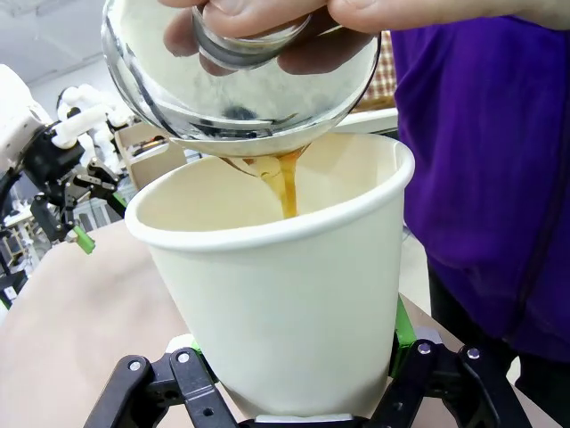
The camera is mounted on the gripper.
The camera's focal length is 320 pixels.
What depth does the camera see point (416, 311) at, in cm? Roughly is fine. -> approximately 29 cm
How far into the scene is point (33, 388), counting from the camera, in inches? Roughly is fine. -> approximately 10 in
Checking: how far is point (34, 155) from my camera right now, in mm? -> approximately 323 mm
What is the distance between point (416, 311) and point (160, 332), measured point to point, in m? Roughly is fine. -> approximately 0.28 m
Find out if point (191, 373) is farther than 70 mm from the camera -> yep
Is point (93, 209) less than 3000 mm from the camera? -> yep
